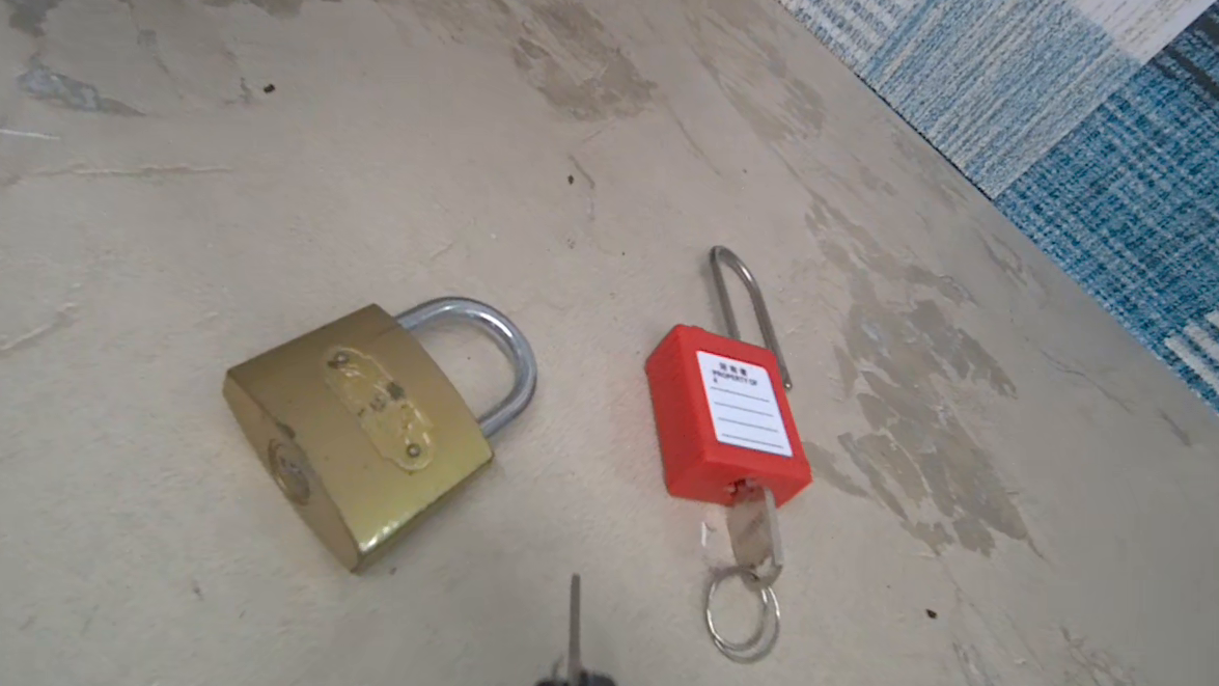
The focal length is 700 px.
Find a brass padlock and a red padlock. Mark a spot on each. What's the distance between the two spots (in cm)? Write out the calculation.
Brass padlock: at (365, 432), depth ~ 15.0 cm
Red padlock: at (731, 445), depth ~ 19.3 cm
Offset in the image plane ~ 8.8 cm
Depth offset = 19.3 - 15.0 = 4.3 cm
Straight-line distance = sqrt(offset in the image plane**2 + depth offset**2) = sqrt(8.8**2 + 4.3**2) = 9.8 cm
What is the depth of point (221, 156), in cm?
19.6
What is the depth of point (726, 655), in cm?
18.0
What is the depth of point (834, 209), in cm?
35.6
